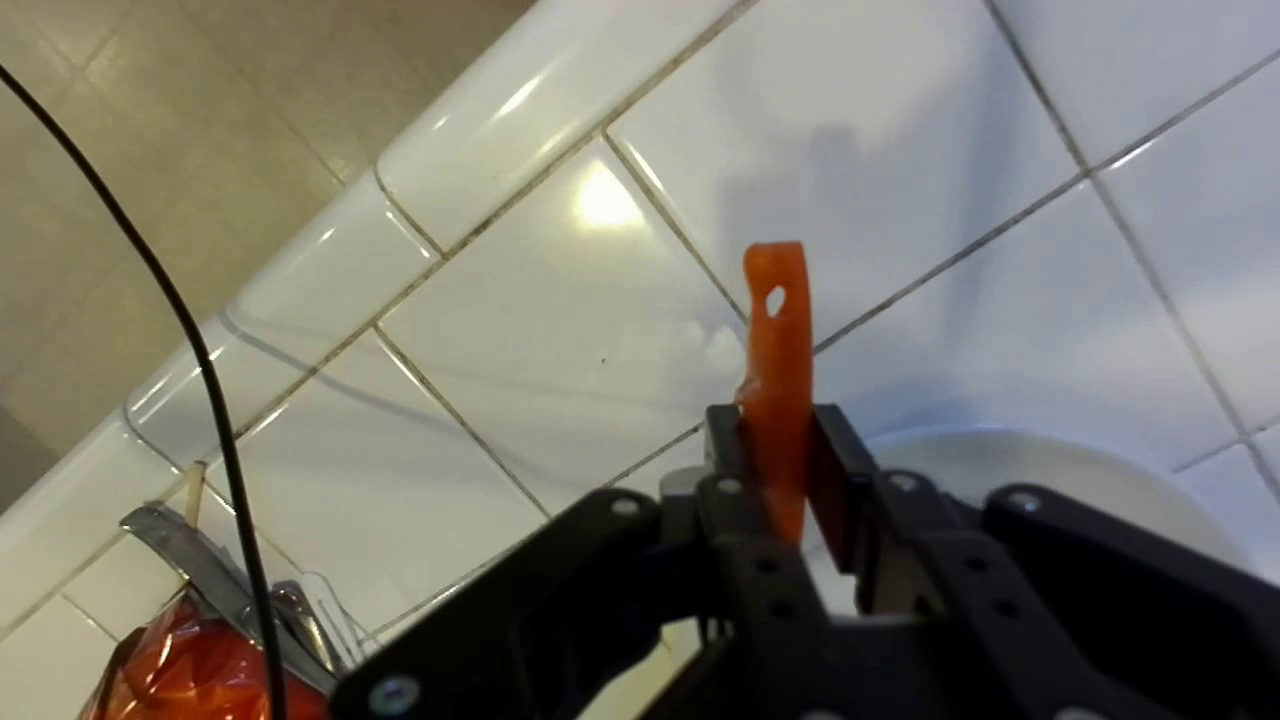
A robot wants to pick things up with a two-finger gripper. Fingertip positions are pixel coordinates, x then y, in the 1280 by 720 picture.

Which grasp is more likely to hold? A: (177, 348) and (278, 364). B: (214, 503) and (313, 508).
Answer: B

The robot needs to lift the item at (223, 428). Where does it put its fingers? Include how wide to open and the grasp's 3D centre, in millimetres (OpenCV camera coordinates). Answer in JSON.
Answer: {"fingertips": [[205, 430], [269, 424]], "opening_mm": 28, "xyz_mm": [-161, 25, 290]}

